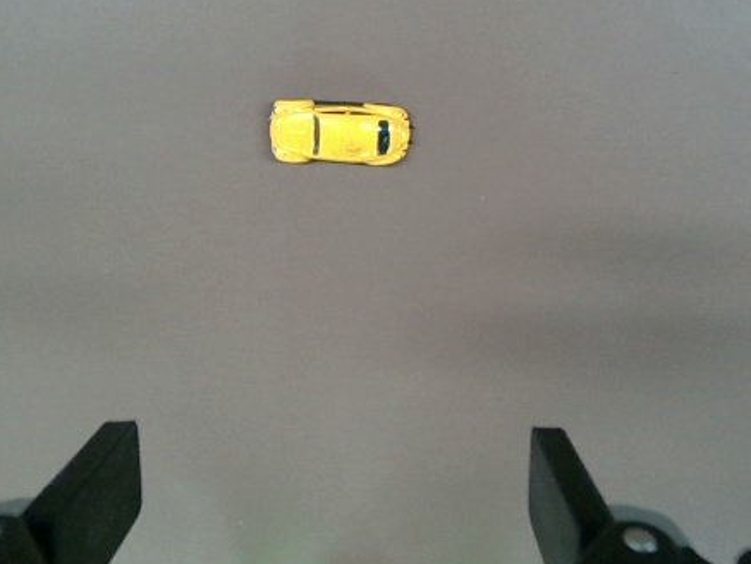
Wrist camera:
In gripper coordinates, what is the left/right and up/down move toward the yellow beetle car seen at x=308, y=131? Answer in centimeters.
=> 4.2 cm left, 7.1 cm up
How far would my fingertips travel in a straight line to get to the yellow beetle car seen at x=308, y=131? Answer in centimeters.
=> ~34.9 cm
